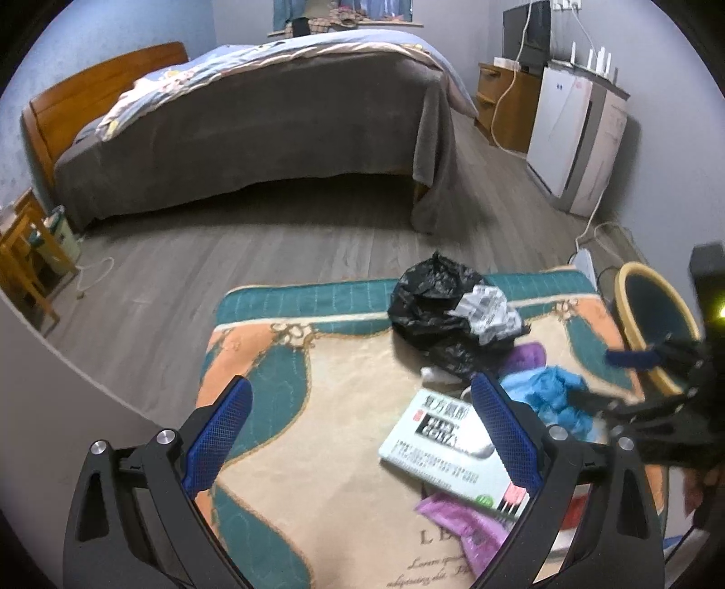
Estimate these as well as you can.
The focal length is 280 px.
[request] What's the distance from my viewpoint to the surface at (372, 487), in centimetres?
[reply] About 19.1 centimetres.
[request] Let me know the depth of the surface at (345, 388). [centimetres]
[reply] Estimated at 24.8 centimetres.
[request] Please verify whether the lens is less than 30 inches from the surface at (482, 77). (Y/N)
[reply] N
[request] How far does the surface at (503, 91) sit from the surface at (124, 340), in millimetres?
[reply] Looks like 1913 millimetres.
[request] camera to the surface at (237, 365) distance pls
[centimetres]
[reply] Somewhere near 25.7 centimetres.
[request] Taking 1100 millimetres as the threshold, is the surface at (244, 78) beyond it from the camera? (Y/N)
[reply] N
